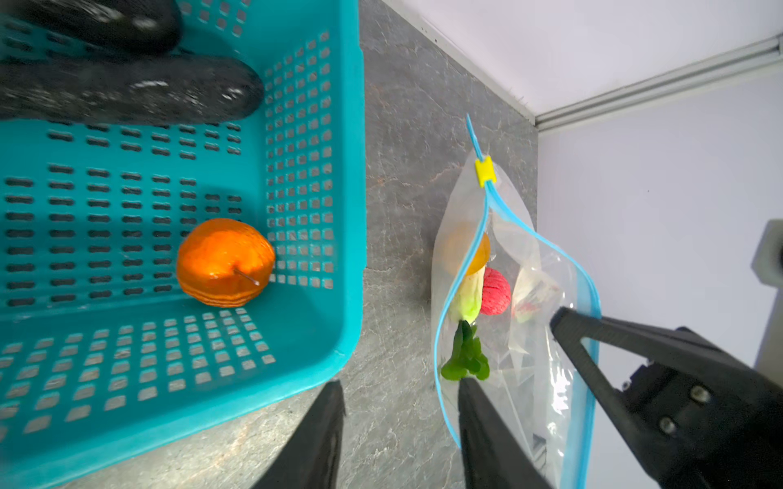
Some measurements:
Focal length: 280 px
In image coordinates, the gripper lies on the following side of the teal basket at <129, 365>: right.
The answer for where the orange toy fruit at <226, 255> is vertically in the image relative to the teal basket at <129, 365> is up.
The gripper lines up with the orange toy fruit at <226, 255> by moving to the left.
